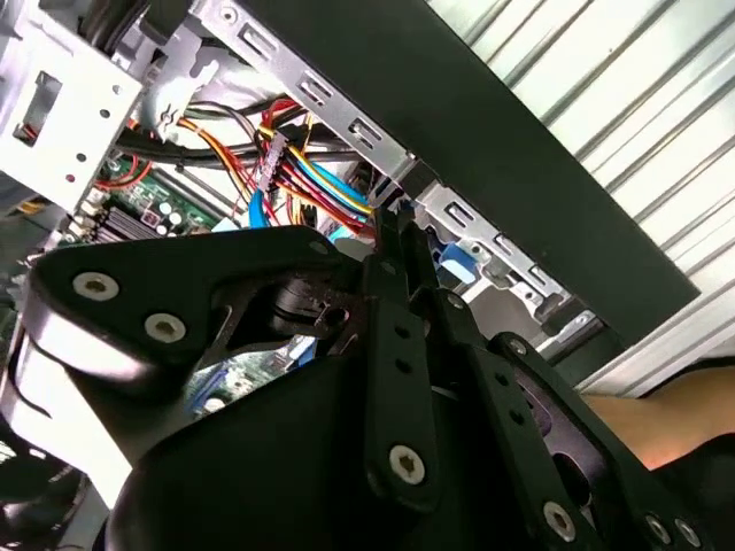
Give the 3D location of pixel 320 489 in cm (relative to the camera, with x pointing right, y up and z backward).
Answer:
(-0.6, -3.0, -6.4)

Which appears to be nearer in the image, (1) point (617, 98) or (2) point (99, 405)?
(2) point (99, 405)

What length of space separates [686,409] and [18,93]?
0.574m

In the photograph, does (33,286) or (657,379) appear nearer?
(33,286)

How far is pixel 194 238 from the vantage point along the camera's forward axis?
0.301ft

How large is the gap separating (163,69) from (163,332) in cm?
22.5

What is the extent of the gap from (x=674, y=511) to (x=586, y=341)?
12.4 centimetres

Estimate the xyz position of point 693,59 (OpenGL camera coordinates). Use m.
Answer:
(0.223, 0.146, -0.306)

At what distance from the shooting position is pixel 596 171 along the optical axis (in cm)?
34.6

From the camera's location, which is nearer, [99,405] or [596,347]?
[99,405]

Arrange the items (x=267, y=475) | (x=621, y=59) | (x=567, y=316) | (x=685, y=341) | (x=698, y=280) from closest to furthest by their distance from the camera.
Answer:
(x=267, y=475) < (x=567, y=316) < (x=621, y=59) < (x=698, y=280) < (x=685, y=341)

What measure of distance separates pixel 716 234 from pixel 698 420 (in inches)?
7.91

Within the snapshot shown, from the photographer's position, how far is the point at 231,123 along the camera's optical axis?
0.309 m

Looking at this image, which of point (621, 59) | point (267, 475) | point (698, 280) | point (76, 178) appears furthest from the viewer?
point (698, 280)

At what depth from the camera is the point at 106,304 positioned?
0.068m

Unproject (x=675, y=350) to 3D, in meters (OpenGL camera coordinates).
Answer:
(0.299, -0.075, -0.434)

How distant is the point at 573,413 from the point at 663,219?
33.6 centimetres

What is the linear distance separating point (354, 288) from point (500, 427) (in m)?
0.051

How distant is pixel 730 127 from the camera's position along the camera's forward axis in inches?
13.03

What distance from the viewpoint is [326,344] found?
0.113m

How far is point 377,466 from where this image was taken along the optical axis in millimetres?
61

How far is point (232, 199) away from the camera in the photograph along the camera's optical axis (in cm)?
33.7

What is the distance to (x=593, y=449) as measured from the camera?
0.095 meters
